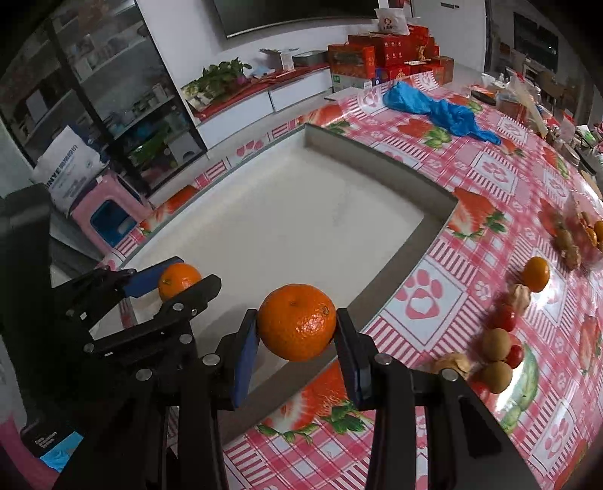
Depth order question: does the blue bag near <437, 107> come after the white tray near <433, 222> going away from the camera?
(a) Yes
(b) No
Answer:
a
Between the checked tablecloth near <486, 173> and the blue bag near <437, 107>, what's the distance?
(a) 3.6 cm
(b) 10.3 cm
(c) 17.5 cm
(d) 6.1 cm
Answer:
c
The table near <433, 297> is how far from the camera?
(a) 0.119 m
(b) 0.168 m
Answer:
b
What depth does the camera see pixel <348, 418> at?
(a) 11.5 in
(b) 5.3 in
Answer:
b
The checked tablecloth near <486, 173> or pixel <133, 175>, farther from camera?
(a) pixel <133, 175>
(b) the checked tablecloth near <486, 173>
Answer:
a
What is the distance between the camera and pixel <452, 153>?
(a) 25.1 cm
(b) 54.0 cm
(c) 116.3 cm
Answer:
a
